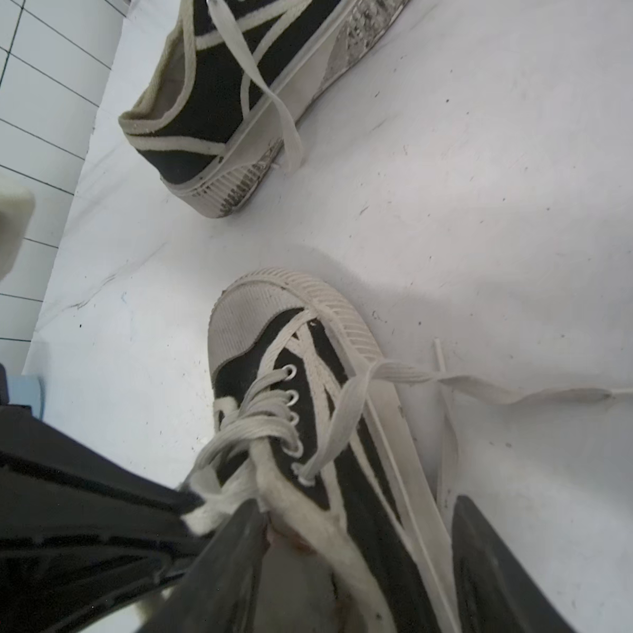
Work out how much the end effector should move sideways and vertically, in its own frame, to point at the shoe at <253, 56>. 5.9cm to the left, 12.1cm up
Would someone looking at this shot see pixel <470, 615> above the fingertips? no
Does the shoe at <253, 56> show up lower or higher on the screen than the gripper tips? higher
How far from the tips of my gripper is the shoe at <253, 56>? approximately 22.6cm
